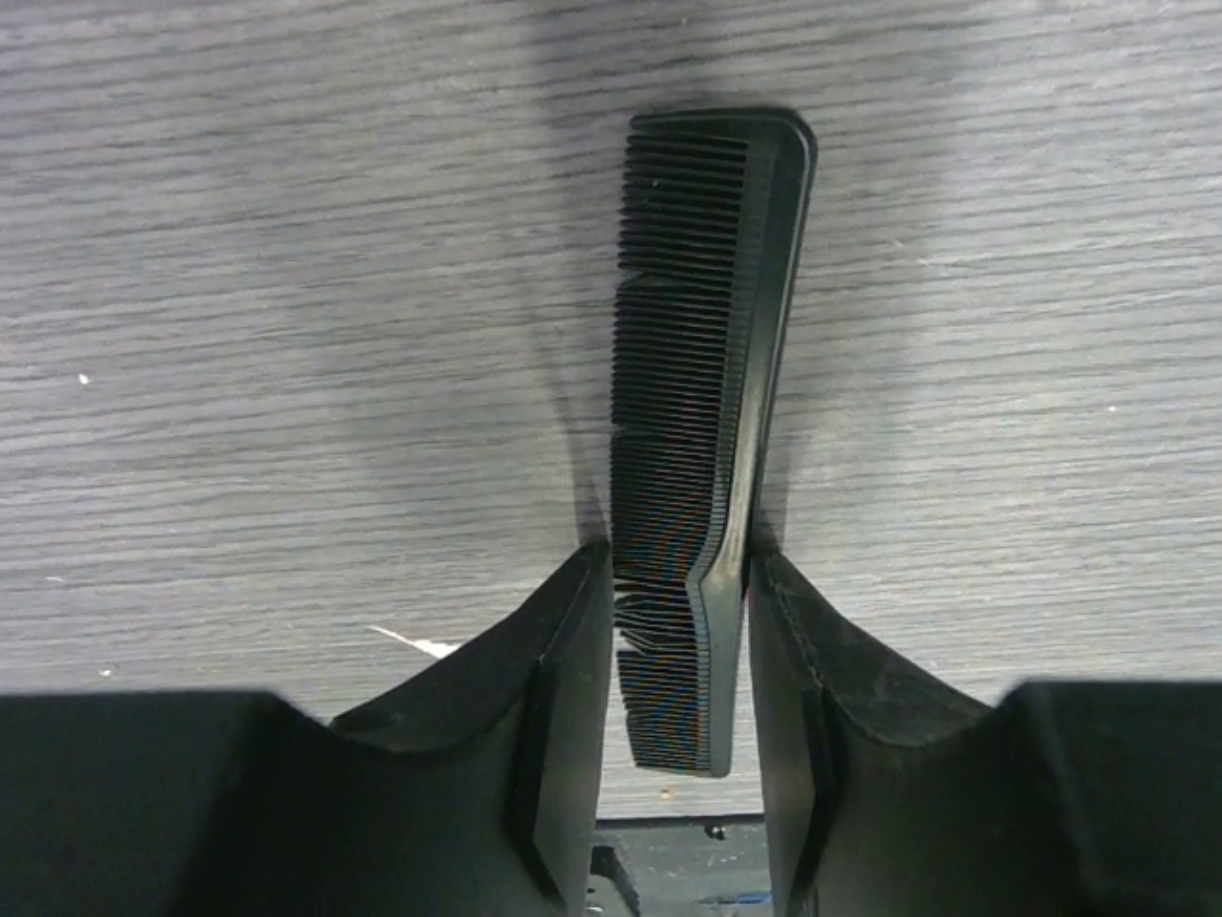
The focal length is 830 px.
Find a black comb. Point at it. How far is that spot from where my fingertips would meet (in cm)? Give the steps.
Where the fingertips would meet: at (675, 562), depth ≈ 14.9 cm
Black comb: at (718, 163), depth ≈ 9.2 cm
Ahead = object depth − fingertip depth = 9.2 − 14.9 = -5.7 cm
Right of the fingertips ≈ 0.6 cm
Down from the fingertips ≈ -5.1 cm
Distance = √(ahead² + right² + down²) = √((-5.7)² + 0.6² + (-5.1)²) = 7.7 cm
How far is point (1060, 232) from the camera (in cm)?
10.0
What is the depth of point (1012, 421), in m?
0.12
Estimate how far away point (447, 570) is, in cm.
15.1
